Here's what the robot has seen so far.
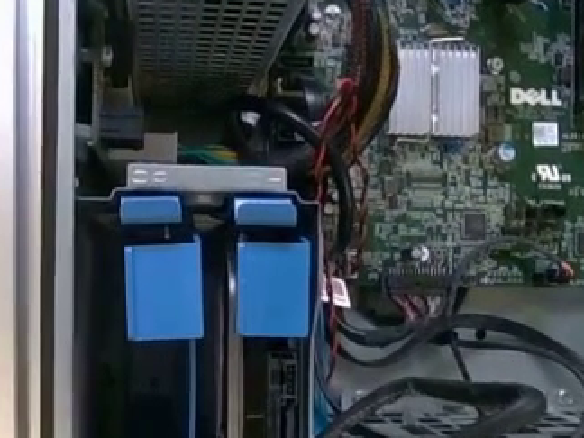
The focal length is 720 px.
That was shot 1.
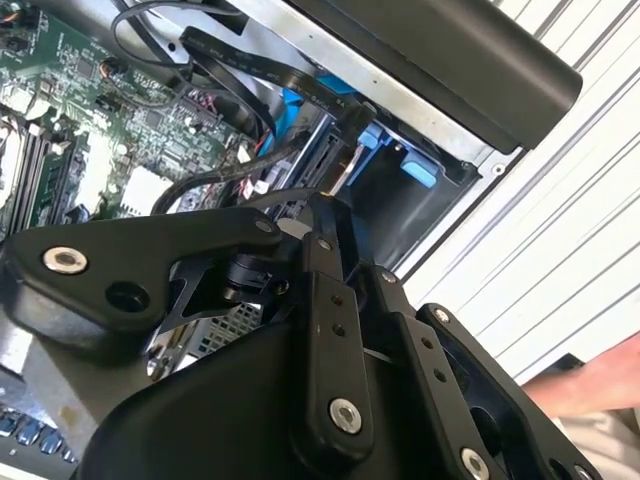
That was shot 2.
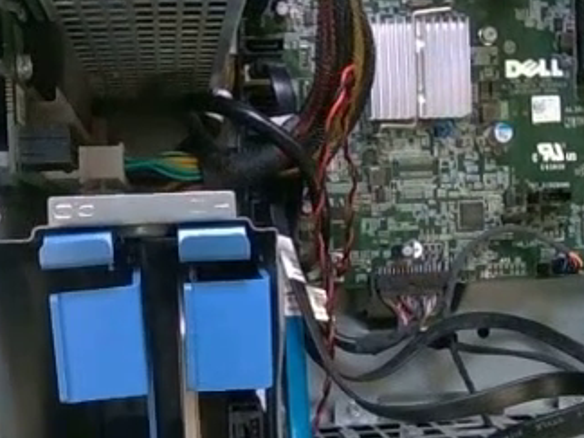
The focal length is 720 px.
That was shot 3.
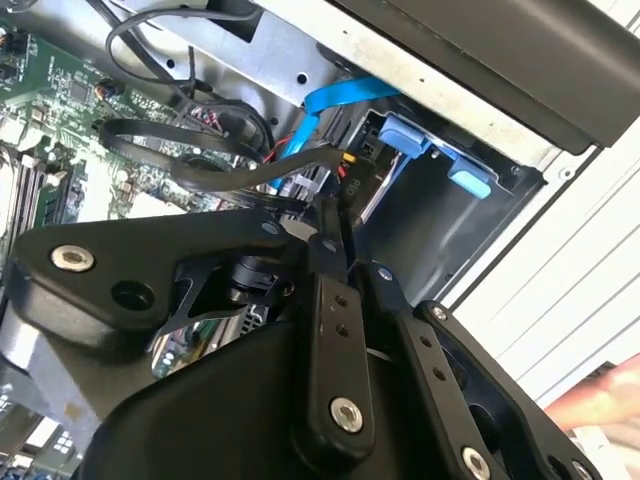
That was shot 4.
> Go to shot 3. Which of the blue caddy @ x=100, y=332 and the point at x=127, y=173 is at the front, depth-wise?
the blue caddy @ x=100, y=332
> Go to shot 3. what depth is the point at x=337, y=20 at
9.6 inches
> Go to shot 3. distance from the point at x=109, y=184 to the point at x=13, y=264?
2.4 inches
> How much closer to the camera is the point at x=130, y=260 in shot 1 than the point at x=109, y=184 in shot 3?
1.1 inches
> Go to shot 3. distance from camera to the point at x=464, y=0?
12.8 inches
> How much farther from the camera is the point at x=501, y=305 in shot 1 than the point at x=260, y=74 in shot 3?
2.8 inches
